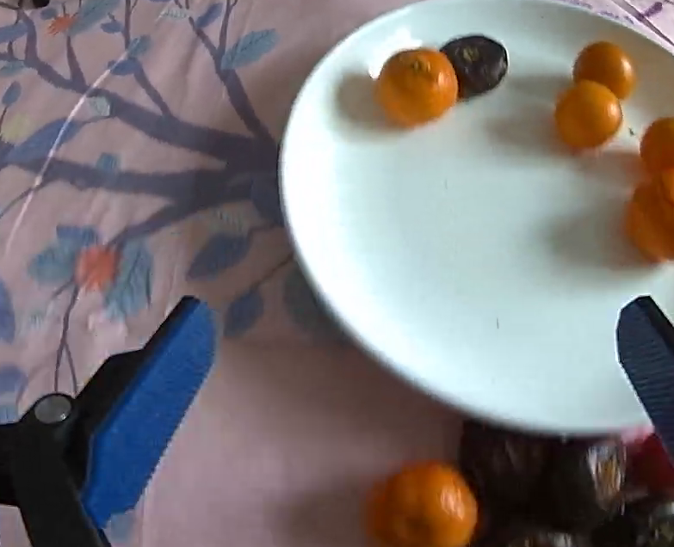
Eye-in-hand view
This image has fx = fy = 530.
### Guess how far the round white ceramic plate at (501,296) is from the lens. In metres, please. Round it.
0.22 metres.

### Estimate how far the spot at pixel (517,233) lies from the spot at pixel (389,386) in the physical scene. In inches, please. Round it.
4 inches.

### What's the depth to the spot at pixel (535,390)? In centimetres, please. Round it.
20 centimetres.

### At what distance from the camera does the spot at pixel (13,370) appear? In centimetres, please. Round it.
22 centimetres.

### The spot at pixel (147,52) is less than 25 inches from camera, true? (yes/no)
Yes.

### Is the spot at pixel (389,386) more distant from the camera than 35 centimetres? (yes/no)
No.

